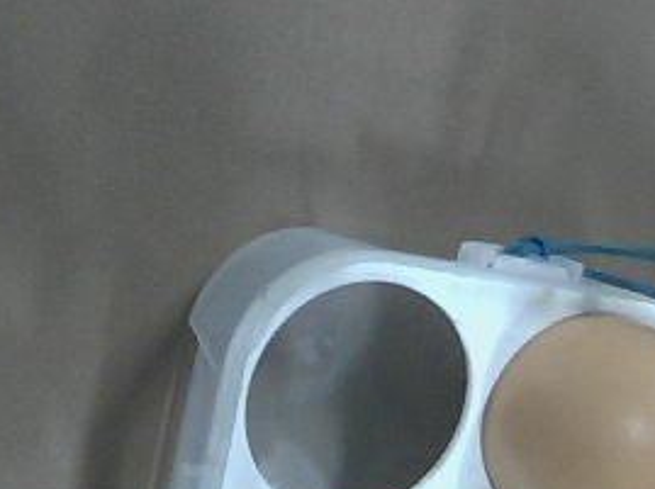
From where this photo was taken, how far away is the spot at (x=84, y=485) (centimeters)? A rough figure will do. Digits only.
22
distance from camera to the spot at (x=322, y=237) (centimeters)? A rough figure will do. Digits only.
22
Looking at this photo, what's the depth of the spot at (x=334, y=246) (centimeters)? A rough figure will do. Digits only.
21
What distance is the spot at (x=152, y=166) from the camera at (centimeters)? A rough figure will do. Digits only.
21
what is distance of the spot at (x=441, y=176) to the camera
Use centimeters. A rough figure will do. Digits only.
23
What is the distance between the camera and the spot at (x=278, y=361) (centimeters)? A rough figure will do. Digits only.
22
